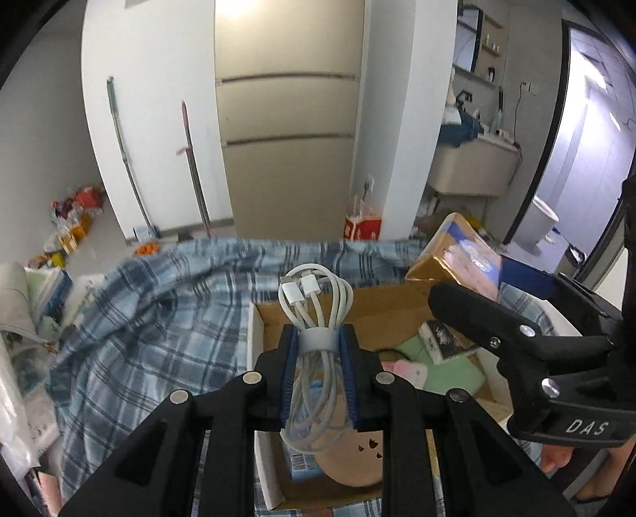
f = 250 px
Query: From where this photo was taken, how far away is the open cardboard box @ (258, 341)? Use centimetres. Round it.
Result: 21
Query: Hey, which is nearer the camera, the blue plaid cloth @ (158, 318) or pixel (518, 228)?
Result: blue plaid cloth @ (158, 318)
Query: please estimate depth for pixel (347, 134)
Use centimetres. Round it.
Result: 85
Query: What's the distance to pixel (365, 106) from the camera position? Use centimetres. Round it.
Result: 118
Query: I want the one farther from the camera, pixel (183, 292) or pixel (388, 103).
Result: pixel (388, 103)
Query: camera to pixel (336, 168) distance pls
Use centimetres. Round it.
Result: 95
Query: how far is the open cardboard box @ (258, 341) from the blue plaid cloth @ (158, 318) in real life
Use centimetres. Round it.
Result: 13
Query: At what distance from the camera does pixel (160, 230) appear? Use centimetres. Round it.
Result: 145
